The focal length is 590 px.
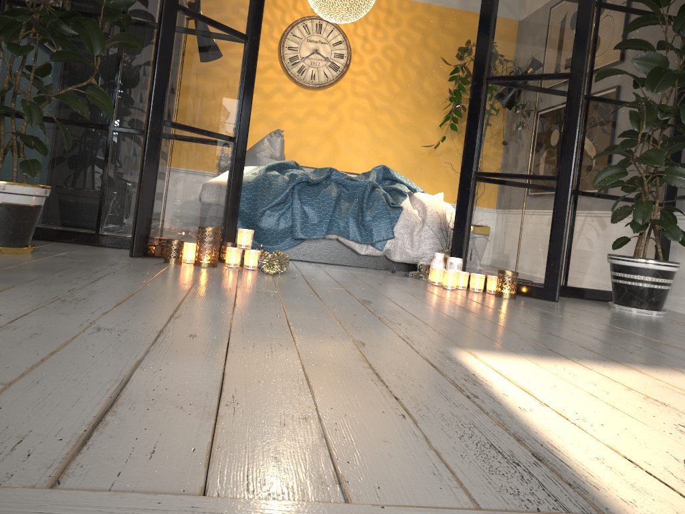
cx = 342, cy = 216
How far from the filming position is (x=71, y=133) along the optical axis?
3.13 m

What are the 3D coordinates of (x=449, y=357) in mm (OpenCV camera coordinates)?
(272, 355, 1497)

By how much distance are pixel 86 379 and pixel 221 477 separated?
1.32 ft

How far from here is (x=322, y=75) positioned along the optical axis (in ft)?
19.5

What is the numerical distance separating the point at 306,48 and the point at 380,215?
2783 millimetres

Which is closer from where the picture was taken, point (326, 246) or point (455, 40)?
point (326, 246)

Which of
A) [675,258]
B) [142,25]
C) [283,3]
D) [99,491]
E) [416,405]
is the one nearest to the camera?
[99,491]

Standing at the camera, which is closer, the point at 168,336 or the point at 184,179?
the point at 168,336

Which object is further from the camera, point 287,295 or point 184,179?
point 184,179

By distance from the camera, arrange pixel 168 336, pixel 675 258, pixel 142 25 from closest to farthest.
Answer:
pixel 168 336
pixel 142 25
pixel 675 258

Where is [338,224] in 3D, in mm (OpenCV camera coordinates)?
(-23, 50, 3730)

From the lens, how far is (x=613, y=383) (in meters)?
1.42

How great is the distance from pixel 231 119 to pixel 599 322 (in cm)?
206

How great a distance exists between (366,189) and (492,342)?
223cm

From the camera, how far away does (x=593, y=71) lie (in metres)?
3.59

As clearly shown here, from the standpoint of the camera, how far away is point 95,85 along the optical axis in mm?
2786

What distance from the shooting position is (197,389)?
3.31 feet

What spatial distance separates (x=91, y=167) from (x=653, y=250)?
335 cm

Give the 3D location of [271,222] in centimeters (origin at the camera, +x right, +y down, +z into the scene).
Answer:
(-44, 4, 367)

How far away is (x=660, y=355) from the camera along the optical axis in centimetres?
191

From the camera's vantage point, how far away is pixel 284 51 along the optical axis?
5894 mm

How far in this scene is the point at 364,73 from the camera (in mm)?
6065

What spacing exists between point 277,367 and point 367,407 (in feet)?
0.87
